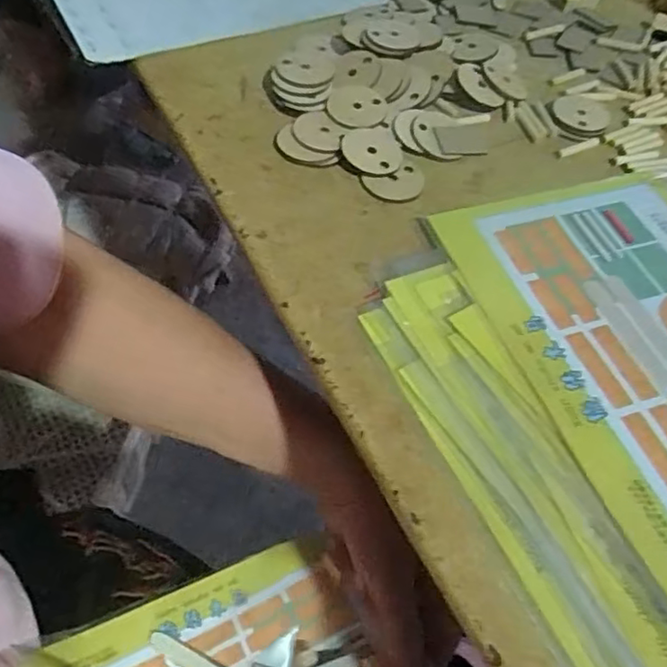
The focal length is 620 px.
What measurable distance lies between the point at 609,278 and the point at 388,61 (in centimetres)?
18.8

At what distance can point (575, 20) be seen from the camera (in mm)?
443

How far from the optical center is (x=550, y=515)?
0.229 m

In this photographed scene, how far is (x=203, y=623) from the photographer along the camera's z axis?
0.365 m

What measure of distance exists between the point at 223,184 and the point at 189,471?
2.659 ft

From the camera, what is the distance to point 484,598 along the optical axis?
0.702ft

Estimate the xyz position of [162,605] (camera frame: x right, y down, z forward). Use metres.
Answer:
(-0.100, 0.158, 0.358)

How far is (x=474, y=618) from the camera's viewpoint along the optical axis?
0.693 feet

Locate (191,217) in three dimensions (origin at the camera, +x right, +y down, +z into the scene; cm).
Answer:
(-22.8, -18.5, 98.5)

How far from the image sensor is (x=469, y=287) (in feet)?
0.940

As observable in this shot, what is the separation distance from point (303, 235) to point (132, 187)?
2.633ft

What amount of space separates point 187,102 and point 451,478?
0.259 metres

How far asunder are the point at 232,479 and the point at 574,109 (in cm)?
83.6

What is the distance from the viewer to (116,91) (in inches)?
55.48

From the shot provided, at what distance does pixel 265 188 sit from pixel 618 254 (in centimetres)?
18.2

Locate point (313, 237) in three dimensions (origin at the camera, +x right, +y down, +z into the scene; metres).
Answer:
(-0.010, -0.048, 0.307)

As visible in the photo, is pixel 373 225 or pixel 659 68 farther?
pixel 659 68

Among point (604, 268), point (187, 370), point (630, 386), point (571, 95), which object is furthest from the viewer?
point (571, 95)

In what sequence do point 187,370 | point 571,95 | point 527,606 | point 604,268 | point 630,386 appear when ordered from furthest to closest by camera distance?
point 571,95, point 187,370, point 604,268, point 630,386, point 527,606

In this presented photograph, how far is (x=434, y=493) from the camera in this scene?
0.233m

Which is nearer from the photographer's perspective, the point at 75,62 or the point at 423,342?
the point at 423,342

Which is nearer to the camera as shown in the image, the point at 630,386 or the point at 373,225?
the point at 630,386

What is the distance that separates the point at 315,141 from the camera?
0.339 m
